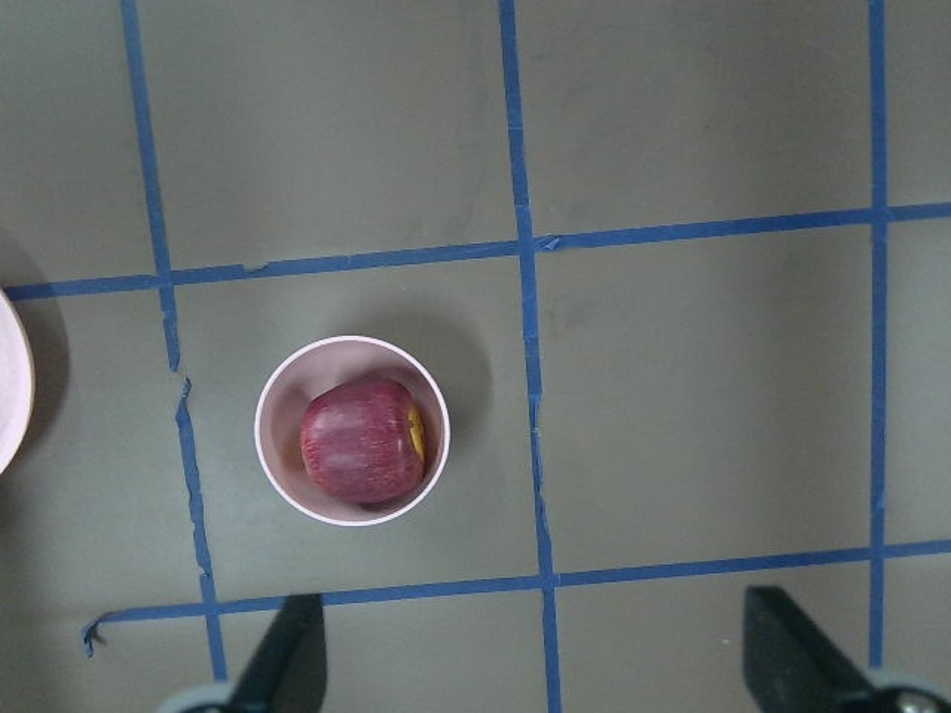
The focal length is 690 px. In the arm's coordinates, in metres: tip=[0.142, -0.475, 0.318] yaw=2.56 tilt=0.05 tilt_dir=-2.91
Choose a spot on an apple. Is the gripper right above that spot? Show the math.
Apple: at (361, 430)
Where the gripper would land: (485, 411)
Offset right in the image ≈ -0.076 m
Offset up in the image ≈ 0.000 m
Image right, in the arm's axes = (cos(yaw), sin(yaw)) = (cos(2.56), sin(2.56)) = (-0.836, 0.549)
Image up, in the arm's axes = (-sin(yaw), cos(yaw)) = (-0.549, -0.836)
Move = offset right * image right + offset up * image up = -0.076 * (-0.836, 0.549) + 0.000 * (-0.549, -0.836) = (0.064, -0.042) m
New position = tip + move = (0.142, -0.475) + (0.064, -0.042) = (0.206, -0.517) m
Distance to move = sqrt(0.064^2 + (-0.042)^2) = 0.077 m
Lined up (within 0.02 m)? 0.077 >= 0.02, so no
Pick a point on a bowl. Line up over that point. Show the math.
Bowl: at (332, 363)
Where the gripper would land: (485, 411)
Offset right in the image ≈ -0.102 m
Offset up in the image ≈ 0.037 m
Image right, in the arm's axes = (cos(yaw), sin(yaw)) = (cos(2.56), sin(2.56)) = (-0.836, 0.549)
Image up, in the arm's axes = (-sin(yaw), cos(yaw)) = (-0.549, -0.836)
Move = offset right * image right + offset up * image up = -0.102 * (-0.836, 0.549) + 0.037 * (-0.549, -0.836) = (0.065, -0.087) m
New position = tip + move = (0.142, -0.475) + (0.065, -0.087) = (0.207, -0.562) m
Distance to move = sqrt(0.065^2 + (-0.087)^2) = 0.109 m
Already lined up (within 0.02 m)? 0.109 >= 0.02, so no
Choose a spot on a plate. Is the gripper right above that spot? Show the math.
Plate: at (18, 382)
Where the gripper would land: (485, 411)
Offset right in the image ≈ -0.305 m
Offset up in the image ≈ 0.031 m
Image right, in the arm's axes = (cos(yaw), sin(yaw)) = (cos(2.56), sin(2.56)) = (-0.836, 0.549)
Image up, in the arm's axes = (-sin(yaw), cos(yaw)) = (-0.549, -0.836)
Move = offset right * image right + offset up * image up = -0.305 * (-0.836, 0.549) + 0.031 * (-0.549, -0.836) = (0.238, -0.193) m
New position = tip + move = (0.142, -0.475) + (0.238, -0.193) = (0.380, -0.668) m
Distance to move = sqrt(0.238^2 + (-0.193)^2) = 0.306 m
Lined up (within 0.02 m)? 0.306 >= 0.02, so no
